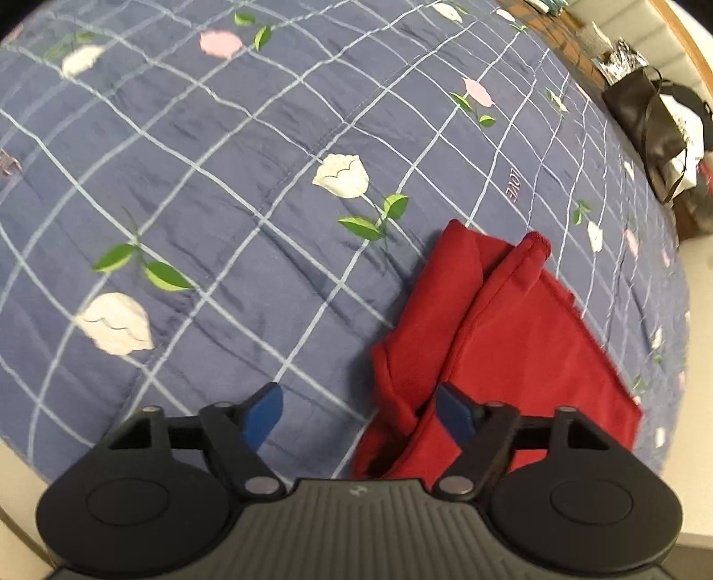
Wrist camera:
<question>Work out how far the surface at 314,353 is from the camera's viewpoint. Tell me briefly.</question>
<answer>Estimated at 22.3 cm.</answer>
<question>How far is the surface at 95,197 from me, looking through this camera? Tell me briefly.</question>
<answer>Somewhere near 17.3 cm.</answer>
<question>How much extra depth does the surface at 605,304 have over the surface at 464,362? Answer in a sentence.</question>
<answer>Depth difference is 12.8 cm.</answer>
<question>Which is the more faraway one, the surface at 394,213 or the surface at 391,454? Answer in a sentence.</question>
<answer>The surface at 394,213 is deeper.</answer>
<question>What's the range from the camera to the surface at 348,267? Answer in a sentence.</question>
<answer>I'd say 23.9 cm.</answer>
